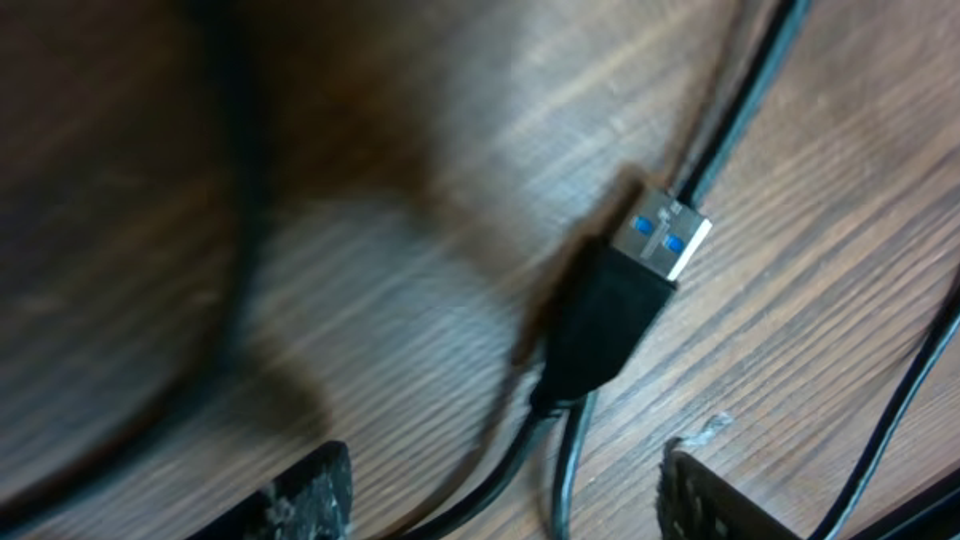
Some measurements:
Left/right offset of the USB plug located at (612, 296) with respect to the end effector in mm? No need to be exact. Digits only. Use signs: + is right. +19
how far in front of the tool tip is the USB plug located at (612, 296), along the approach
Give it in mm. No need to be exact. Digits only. 13
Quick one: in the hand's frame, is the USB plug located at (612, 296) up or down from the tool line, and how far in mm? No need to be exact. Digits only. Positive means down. -30
